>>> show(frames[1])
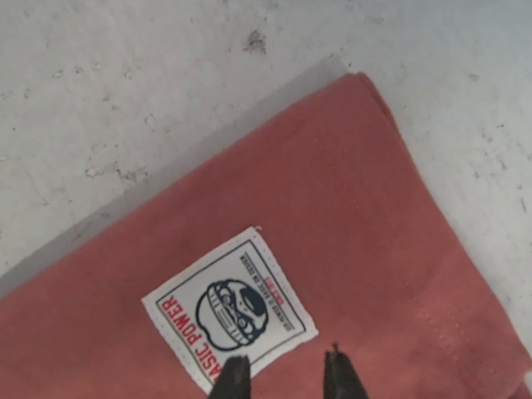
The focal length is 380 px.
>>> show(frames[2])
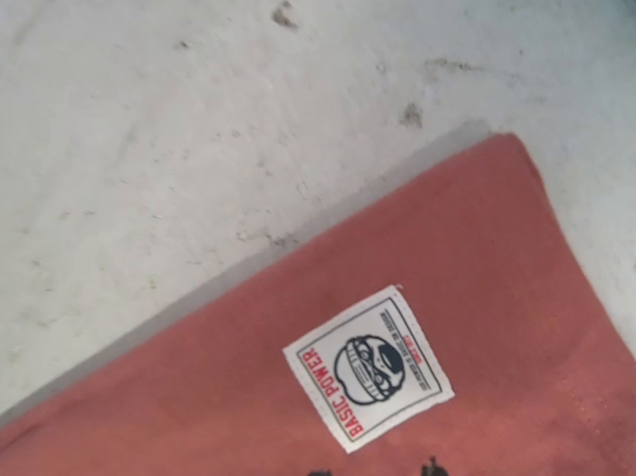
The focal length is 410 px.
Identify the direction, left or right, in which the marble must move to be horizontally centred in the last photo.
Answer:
Right.
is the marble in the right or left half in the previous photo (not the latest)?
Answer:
Left.
